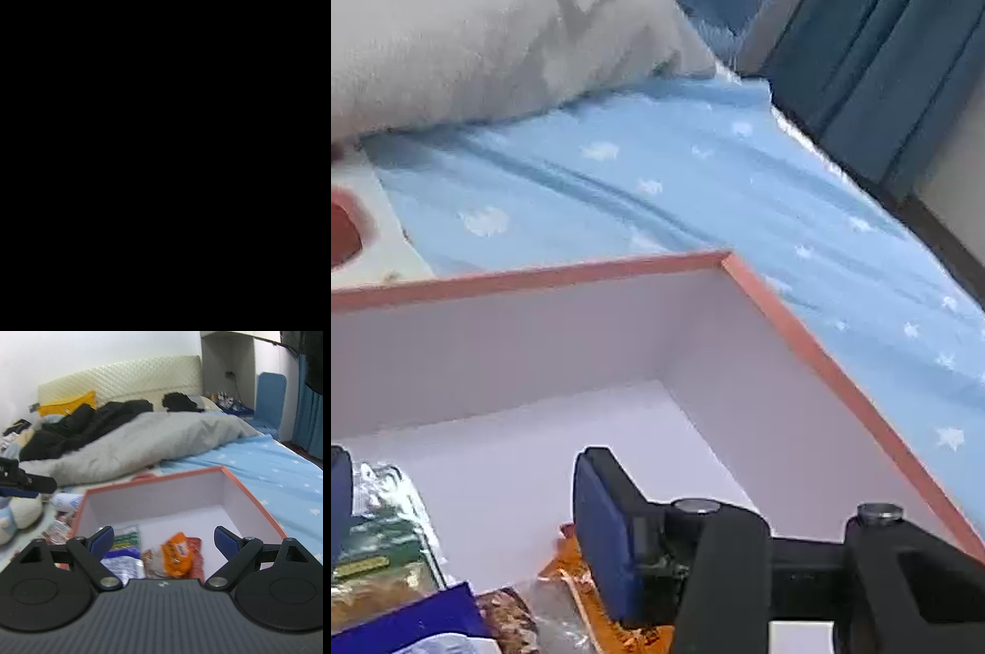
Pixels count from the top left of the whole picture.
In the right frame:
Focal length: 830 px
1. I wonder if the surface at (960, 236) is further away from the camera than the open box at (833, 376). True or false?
True.
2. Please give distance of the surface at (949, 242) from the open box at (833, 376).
209.0 cm.
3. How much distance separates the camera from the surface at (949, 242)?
240.2 cm.
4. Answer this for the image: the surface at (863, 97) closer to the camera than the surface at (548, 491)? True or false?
False.
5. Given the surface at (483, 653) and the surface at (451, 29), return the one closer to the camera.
The surface at (483, 653).
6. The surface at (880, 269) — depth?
87.7 cm.
